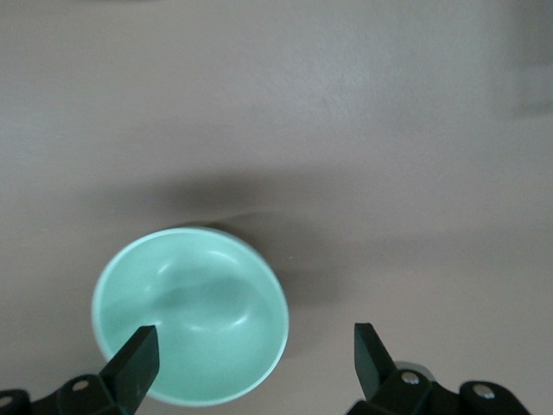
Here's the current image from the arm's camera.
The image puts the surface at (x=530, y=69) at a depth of 233 mm.
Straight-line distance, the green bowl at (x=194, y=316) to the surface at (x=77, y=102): 186 mm.
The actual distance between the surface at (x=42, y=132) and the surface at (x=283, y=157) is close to 181 mm.
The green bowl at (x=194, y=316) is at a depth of 274 mm.
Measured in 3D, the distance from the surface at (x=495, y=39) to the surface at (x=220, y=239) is 239 mm.
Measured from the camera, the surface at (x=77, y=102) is 243 mm away.
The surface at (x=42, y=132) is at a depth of 248 mm.
